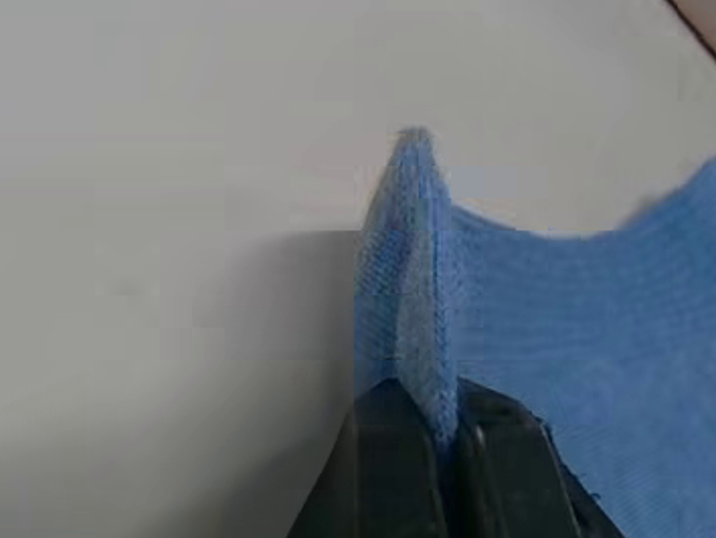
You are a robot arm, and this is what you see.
**The point at (x=692, y=312) and the point at (x=539, y=536): which of them is farther from the lens?**
I'd go with the point at (x=692, y=312).

**Roughly how much farther back than the point at (x=207, y=454) is the point at (x=692, y=229) in centimeters?**
Just about 10.7 centimetres.

**camera to the point at (x=39, y=294) distance pls
I need it in centimeters.**
About 10.5 centimetres.

**What distance separates the point at (x=265, y=221) from the camera in centimeters?**
Estimated at 13.5 centimetres.

**Estimate the distance between the camera and the point at (x=514, y=286). I need it in centimeters.**
About 14.8 centimetres.

